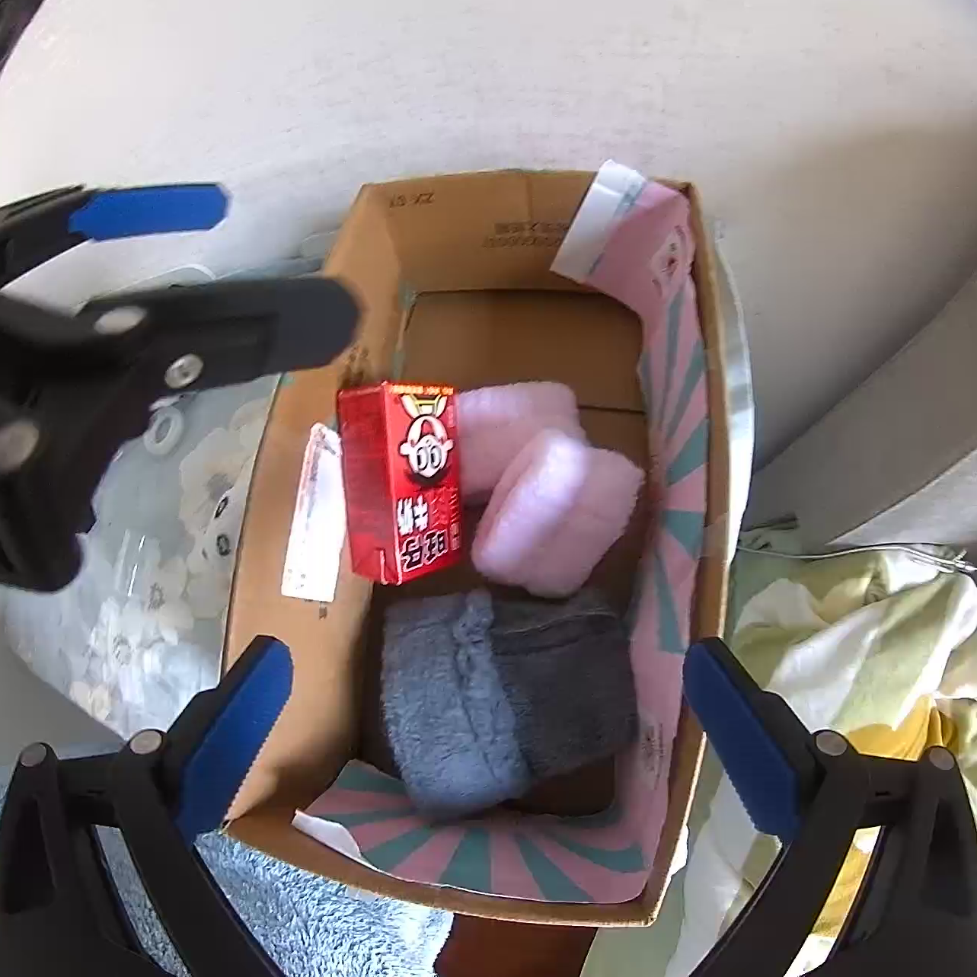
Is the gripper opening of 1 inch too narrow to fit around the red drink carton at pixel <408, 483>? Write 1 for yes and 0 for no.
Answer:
1
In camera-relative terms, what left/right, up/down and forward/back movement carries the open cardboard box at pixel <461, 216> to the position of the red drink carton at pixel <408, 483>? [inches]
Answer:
Left by 1 inch, down by 6 inches, back by 1 inch.
